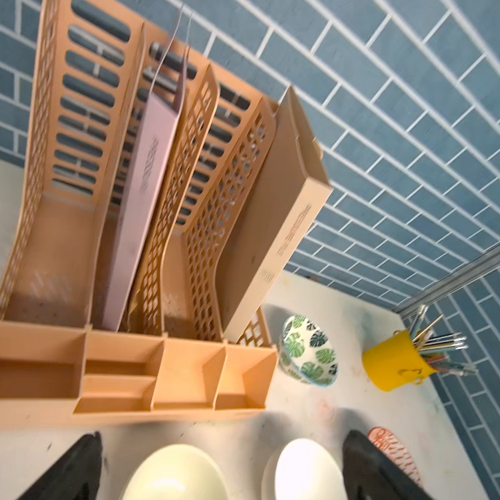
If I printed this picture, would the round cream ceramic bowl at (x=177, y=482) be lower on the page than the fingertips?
Yes.
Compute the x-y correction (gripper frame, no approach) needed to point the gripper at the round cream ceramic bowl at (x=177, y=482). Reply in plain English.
To line the gripper up with the round cream ceramic bowl at (x=177, y=482) in its own frame, it should move 0.052 m left and 0.262 m down.
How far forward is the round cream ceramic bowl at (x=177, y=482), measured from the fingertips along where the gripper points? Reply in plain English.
The round cream ceramic bowl at (x=177, y=482) is 0.126 m ahead.
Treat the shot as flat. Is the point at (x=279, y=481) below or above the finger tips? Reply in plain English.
In the shot, the point at (x=279, y=481) is below the finger tips.
